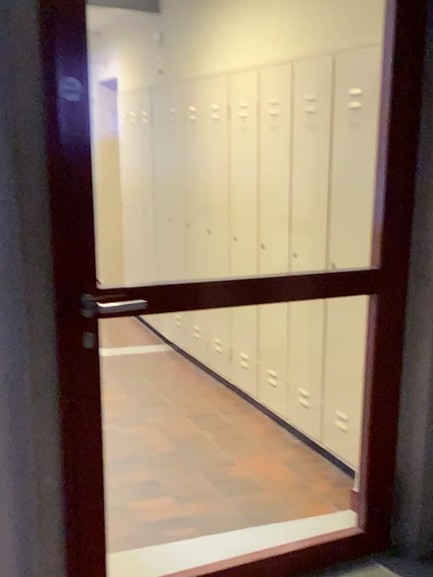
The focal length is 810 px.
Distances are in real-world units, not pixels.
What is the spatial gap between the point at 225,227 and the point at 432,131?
233 cm

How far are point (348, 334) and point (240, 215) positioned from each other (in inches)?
47.7

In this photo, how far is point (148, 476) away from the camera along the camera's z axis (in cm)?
369

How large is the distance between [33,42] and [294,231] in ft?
7.04

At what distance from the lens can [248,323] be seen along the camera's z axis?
4724mm

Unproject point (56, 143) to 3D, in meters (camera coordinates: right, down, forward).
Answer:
(-0.41, -0.37, 2.17)

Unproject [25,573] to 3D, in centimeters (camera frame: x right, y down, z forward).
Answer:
(-55, 82, 232)

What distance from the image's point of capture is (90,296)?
2.36 metres

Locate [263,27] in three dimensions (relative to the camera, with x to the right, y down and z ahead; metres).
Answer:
(0.24, -1.31, 4.22)

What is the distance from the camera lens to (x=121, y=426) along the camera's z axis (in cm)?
438

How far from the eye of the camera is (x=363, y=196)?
344 cm

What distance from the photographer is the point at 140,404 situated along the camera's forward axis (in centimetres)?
483

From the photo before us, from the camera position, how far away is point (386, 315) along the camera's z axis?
281 cm

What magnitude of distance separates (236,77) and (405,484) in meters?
2.56

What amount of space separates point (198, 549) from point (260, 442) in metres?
1.21

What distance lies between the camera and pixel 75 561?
96.0 inches

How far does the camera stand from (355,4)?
3.41m
